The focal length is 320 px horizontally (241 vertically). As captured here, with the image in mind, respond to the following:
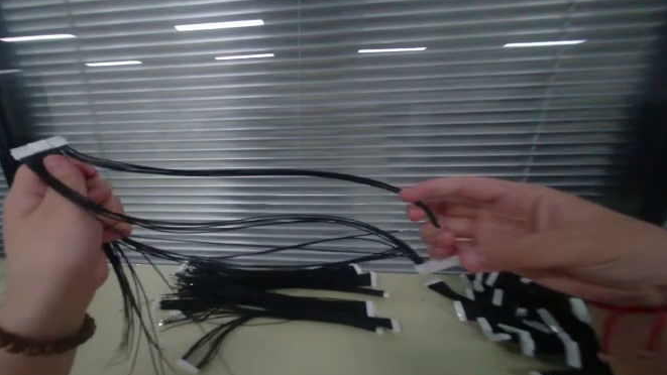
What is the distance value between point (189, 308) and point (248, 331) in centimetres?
11.0

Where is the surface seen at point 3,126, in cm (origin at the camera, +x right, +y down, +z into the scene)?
(-56.8, -14.5, 45.0)

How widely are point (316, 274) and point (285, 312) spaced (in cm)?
12.7

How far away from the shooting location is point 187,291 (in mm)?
459

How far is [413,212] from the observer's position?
0.236 m

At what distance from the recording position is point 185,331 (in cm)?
36.7

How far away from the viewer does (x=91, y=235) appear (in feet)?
0.503

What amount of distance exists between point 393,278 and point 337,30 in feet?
1.727

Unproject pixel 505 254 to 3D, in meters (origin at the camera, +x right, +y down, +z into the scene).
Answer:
(0.085, 0.047, 0.189)

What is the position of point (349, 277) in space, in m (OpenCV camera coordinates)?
(0.024, 0.201, 0.548)

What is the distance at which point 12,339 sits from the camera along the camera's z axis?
0.123 m

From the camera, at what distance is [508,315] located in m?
0.462

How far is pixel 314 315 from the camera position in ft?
1.415

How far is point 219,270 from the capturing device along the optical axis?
21.40 inches

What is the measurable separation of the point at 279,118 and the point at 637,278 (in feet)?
1.681

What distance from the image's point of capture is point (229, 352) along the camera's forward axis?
0.340 m
